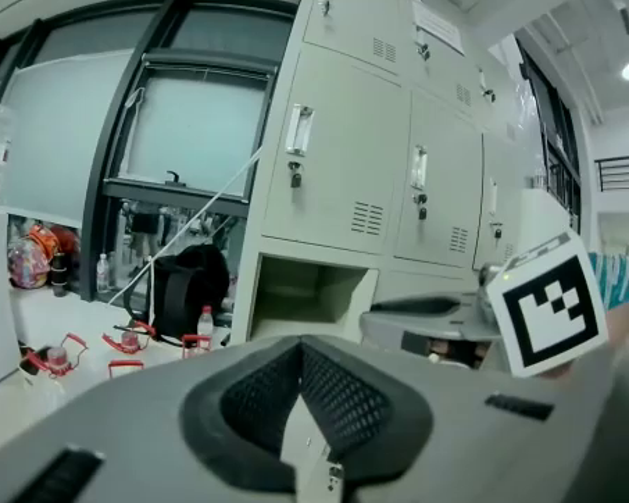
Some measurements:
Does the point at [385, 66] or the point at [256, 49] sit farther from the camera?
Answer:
The point at [256, 49].
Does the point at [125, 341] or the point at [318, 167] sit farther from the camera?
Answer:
The point at [125, 341].
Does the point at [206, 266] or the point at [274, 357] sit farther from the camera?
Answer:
The point at [206, 266].
